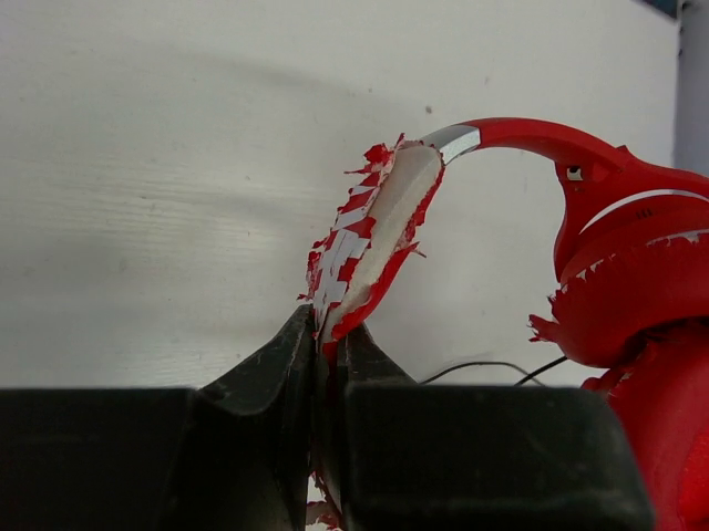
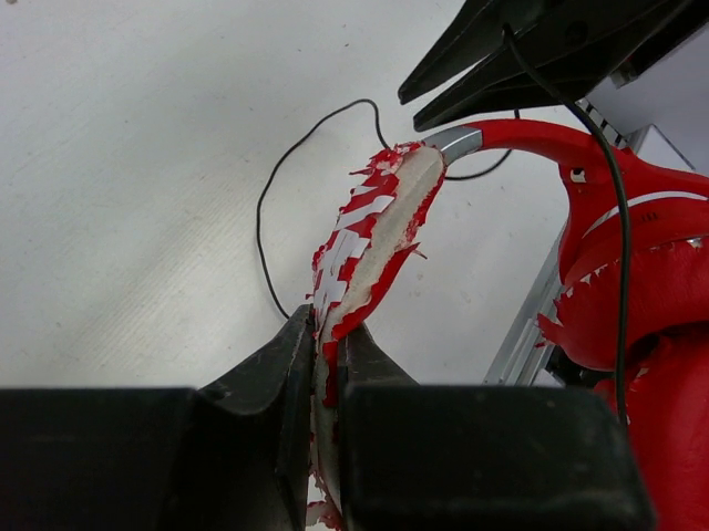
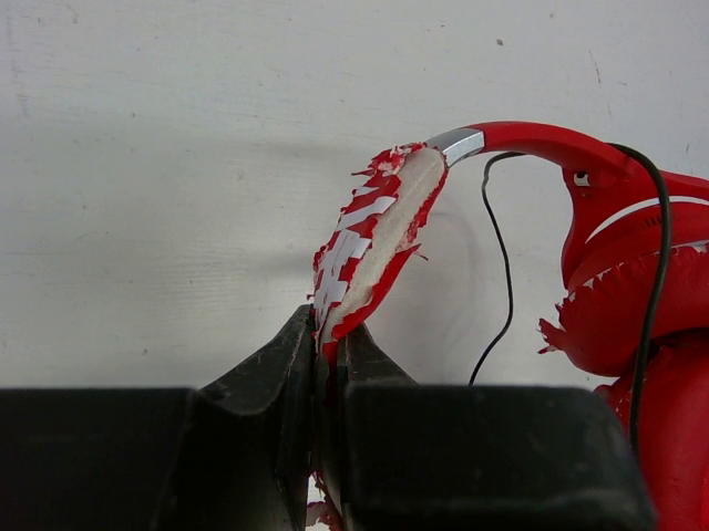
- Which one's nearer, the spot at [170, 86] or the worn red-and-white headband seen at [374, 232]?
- The worn red-and-white headband seen at [374, 232].
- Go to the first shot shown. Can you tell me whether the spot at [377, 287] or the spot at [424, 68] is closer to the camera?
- The closer one is the spot at [377, 287].
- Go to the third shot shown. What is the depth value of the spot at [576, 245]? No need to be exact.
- Close to 17 centimetres.
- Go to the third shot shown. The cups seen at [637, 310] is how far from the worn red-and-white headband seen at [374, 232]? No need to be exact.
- Roughly 10 centimetres.
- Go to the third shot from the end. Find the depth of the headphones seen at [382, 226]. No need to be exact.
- It's roughly 11 centimetres from the lens.
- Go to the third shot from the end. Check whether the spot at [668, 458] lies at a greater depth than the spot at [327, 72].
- no
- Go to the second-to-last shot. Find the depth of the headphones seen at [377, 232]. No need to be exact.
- I'd say 11 centimetres.
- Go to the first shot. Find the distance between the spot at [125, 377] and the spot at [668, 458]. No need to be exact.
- It comes to 26 centimetres.
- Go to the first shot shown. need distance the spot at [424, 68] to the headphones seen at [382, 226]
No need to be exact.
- That's roughly 28 centimetres.
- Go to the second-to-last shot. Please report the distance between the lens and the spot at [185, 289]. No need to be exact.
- Roughly 32 centimetres from the viewpoint.
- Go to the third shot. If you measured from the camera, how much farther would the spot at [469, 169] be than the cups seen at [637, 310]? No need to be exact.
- That's about 19 centimetres.
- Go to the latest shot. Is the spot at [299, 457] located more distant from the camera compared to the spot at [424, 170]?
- no
